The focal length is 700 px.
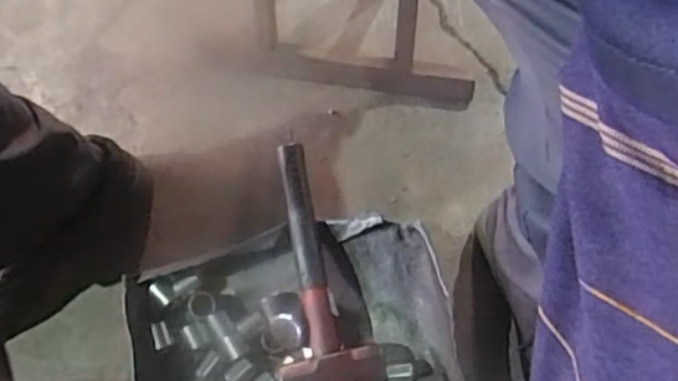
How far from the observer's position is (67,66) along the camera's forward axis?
2.790ft

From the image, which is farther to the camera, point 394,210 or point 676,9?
point 394,210

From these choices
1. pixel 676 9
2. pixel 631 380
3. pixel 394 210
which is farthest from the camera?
pixel 394 210

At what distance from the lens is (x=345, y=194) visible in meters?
0.790

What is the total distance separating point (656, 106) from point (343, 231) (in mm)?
572

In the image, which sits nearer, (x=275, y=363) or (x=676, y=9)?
(x=676, y=9)

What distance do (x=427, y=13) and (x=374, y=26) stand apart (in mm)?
69

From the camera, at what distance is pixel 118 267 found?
2.550 feet

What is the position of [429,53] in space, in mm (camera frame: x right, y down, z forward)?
(111, -168, 857)

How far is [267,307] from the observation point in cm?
72.6

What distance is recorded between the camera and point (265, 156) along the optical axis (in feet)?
2.660

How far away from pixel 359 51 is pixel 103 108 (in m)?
0.299

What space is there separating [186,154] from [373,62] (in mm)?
233

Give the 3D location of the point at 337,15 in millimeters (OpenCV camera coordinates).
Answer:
(-1, -214, 863)

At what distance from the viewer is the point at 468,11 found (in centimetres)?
84.2

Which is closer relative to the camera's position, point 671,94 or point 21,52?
point 671,94

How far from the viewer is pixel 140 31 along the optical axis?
859mm

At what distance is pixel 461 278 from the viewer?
751mm

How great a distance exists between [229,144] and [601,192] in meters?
0.664

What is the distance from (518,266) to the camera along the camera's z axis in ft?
1.876

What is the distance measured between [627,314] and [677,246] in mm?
23

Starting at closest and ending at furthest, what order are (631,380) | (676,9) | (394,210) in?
(676,9)
(631,380)
(394,210)

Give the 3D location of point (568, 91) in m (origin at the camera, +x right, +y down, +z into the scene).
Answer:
(0.062, -0.027, 0.187)
